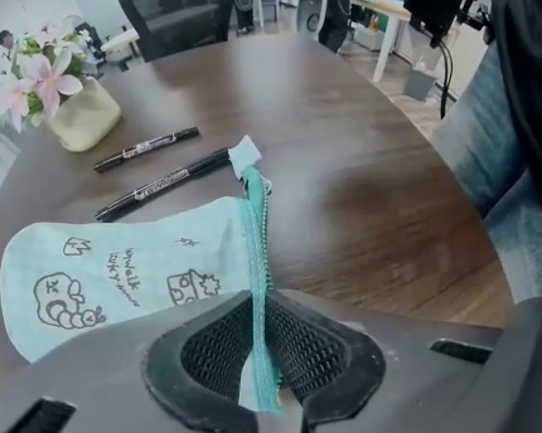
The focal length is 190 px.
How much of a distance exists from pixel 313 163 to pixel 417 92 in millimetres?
2238

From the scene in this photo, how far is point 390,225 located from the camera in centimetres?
16.6

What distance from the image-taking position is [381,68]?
1.506 meters

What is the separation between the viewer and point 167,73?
29.4 centimetres

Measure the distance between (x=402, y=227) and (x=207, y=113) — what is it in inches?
10.45

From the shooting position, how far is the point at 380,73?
1.554 metres

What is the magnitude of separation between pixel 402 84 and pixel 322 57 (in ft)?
6.844

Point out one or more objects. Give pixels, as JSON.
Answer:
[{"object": "table", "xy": [374, 190]}, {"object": "shared pencil pouch", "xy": [122, 272]}]

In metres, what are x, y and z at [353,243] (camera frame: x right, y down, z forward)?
(0.071, 0.024, 0.160)

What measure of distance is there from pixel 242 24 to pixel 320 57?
12.318 feet

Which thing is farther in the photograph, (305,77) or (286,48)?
(286,48)

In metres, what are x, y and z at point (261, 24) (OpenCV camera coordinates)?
(-0.106, -3.650, 2.615)

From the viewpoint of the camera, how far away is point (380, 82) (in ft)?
5.121

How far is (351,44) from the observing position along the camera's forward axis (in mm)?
2060

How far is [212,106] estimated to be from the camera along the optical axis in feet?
0.768

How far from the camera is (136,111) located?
24.1 centimetres
